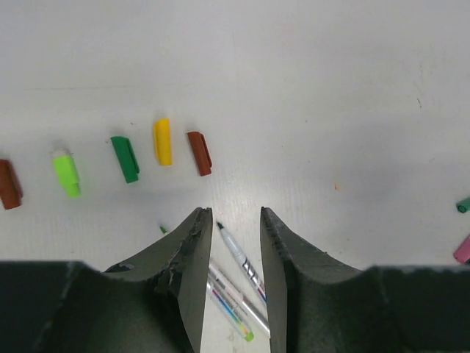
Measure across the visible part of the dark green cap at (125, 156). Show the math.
Actual size ≈ 4.1 cm
Edges: (118, 136), (134, 181)
Size in pixels = √((134 - 118)² + (181 - 136)²) = 48 px
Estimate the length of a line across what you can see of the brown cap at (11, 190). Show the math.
Actual size ≈ 3.7 cm
Edges: (11, 164), (11, 208)
Size in pixels = 208 - 164 = 44 px
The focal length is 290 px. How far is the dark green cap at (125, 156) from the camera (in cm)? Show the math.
Distance from the camera = focal length · actual size / size in pixels = 290 · 4.1 / 48 = 24.8 cm
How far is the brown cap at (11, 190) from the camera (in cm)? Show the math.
Distance from the camera = focal length · actual size / size in pixels = 290 · 3.7 / 44 = 24.4 cm
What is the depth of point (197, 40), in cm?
27.7
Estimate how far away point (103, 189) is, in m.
0.25
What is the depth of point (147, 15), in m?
0.27
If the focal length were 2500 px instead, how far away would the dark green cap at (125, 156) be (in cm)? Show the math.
Distance from the camera = focal length · actual size / size in pixels = 2500 · 4.1 / 48 = 213.5 cm
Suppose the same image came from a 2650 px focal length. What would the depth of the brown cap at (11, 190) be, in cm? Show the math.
Distance from the camera = focal length · actual size / size in pixels = 2650 · 3.7 / 44 = 222.8 cm
